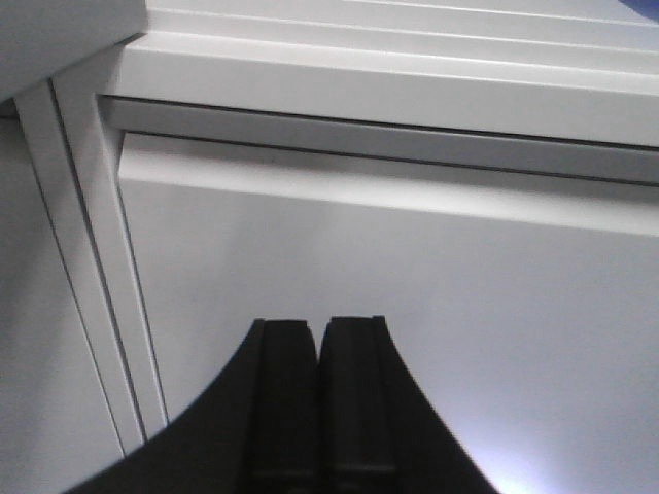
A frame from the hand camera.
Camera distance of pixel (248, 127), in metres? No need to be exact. ~0.25 m
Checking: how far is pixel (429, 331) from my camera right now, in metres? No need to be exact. ~0.31 m
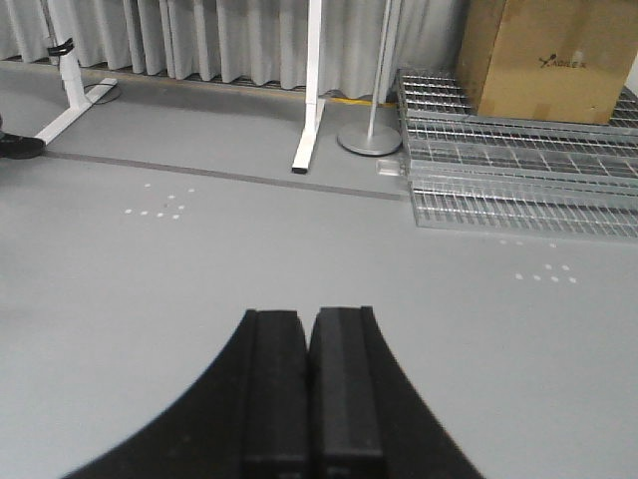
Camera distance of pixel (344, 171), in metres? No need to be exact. ~1.89 m
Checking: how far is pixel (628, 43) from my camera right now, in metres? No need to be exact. ~1.65 m
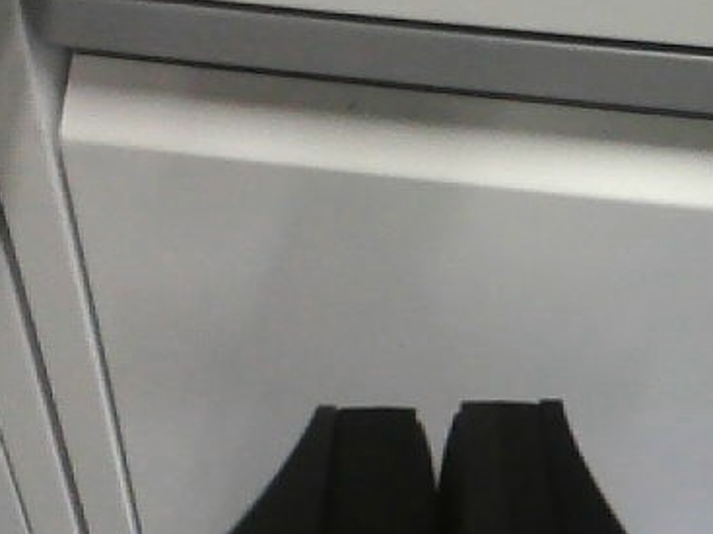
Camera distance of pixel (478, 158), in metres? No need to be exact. ~0.26 m
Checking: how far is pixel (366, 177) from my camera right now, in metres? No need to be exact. ~0.27 m
